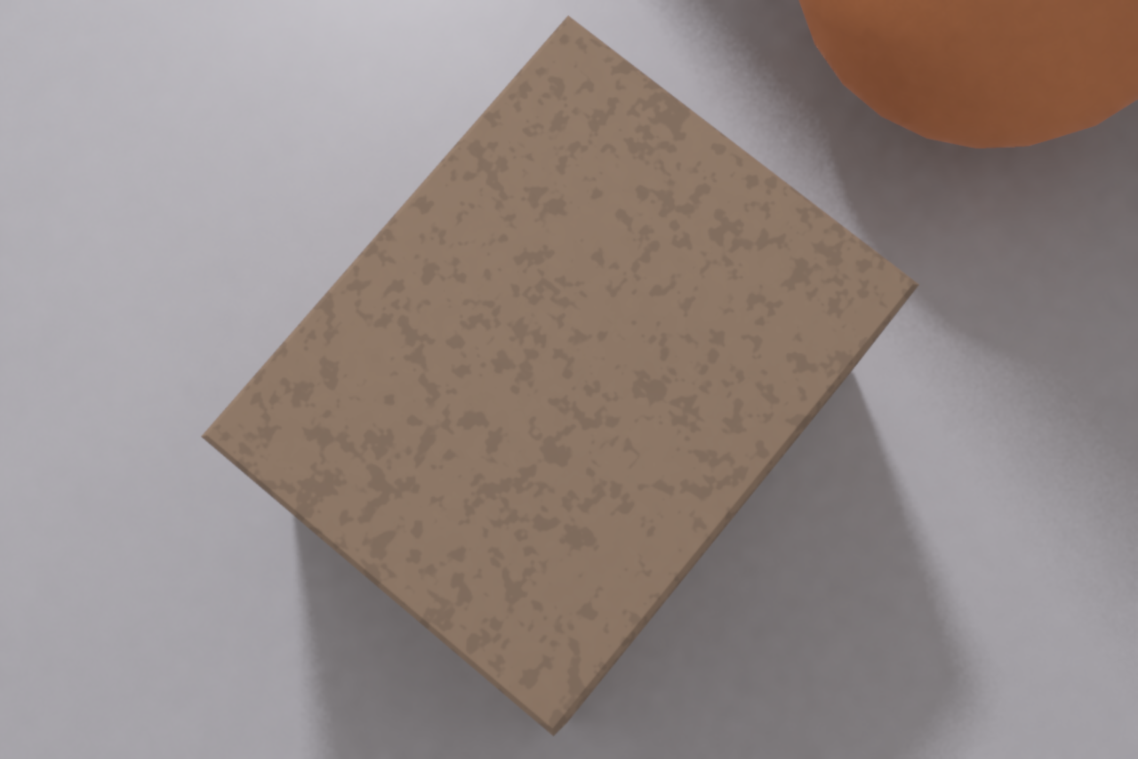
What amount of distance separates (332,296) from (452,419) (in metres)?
0.026

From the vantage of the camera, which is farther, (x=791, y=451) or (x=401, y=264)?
(x=791, y=451)

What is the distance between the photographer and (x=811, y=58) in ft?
1.036

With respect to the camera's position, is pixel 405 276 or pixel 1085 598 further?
pixel 1085 598

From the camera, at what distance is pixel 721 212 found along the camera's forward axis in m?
0.240

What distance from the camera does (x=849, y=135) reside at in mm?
313

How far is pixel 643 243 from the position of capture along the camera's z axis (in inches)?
9.43

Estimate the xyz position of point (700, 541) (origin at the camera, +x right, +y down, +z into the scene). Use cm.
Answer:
(1.9, 2.4, 23.1)

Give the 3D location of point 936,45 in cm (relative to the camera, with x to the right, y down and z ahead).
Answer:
(6.0, -5.5, 26.0)

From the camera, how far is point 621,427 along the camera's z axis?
0.234 m

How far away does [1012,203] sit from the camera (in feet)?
1.014

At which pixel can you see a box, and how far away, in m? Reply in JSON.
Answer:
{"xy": [560, 371], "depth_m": 0.236}

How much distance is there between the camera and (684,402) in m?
0.235

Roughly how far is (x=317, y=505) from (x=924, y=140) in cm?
14.7

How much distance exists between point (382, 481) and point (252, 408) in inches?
0.89

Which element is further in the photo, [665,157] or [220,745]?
[220,745]

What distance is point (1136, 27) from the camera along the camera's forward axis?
256mm

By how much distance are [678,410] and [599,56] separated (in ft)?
0.185
